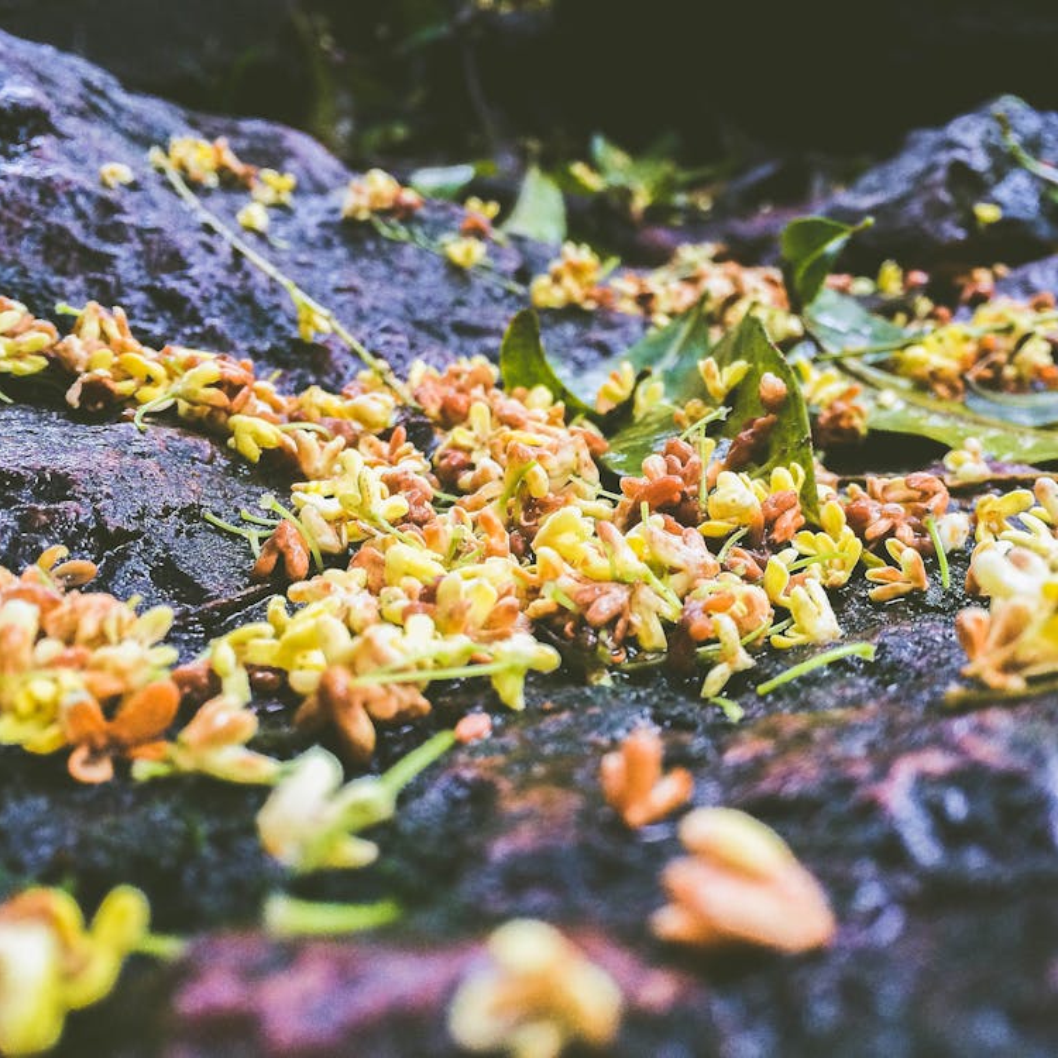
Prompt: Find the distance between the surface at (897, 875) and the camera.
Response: I'd say 3.0in.

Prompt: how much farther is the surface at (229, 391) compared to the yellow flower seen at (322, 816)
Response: About 2.6in further away.

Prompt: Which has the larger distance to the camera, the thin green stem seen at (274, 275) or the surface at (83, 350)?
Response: The thin green stem seen at (274, 275), it's more distant.

